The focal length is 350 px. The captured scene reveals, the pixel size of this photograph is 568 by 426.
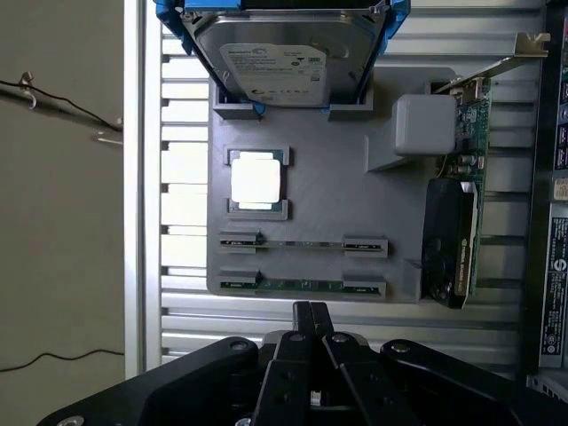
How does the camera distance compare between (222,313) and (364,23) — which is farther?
(222,313)

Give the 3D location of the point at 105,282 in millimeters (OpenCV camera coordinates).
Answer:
(-672, 248, 1310)

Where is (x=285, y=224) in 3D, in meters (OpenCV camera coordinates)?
(0.002, 0.006, 0.317)

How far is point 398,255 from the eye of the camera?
0.31 meters

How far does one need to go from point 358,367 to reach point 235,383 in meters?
0.04

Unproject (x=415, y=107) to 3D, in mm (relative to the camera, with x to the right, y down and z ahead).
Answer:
(64, -53, 169)

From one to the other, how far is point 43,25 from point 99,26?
8.74 inches

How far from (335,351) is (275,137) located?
9.42 inches

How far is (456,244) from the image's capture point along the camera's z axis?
237 mm

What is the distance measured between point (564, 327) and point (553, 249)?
2.70 inches

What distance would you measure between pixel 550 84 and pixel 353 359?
1.036 ft

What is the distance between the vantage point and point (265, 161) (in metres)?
0.30

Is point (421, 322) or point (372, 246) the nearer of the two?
point (372, 246)

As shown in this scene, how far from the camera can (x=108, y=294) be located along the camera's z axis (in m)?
1.31

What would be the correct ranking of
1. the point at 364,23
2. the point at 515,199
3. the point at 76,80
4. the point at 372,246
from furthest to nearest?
the point at 76,80 → the point at 515,199 → the point at 372,246 → the point at 364,23

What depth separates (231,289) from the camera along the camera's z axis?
29.8 cm

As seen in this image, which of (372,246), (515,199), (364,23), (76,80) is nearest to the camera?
(364,23)

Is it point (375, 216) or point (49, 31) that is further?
point (49, 31)

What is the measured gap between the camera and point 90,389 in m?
1.36

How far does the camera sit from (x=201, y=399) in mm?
92

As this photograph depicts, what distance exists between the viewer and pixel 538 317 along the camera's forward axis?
0.30 m

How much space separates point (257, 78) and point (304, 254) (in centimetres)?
15.5

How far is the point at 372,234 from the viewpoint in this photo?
311 millimetres
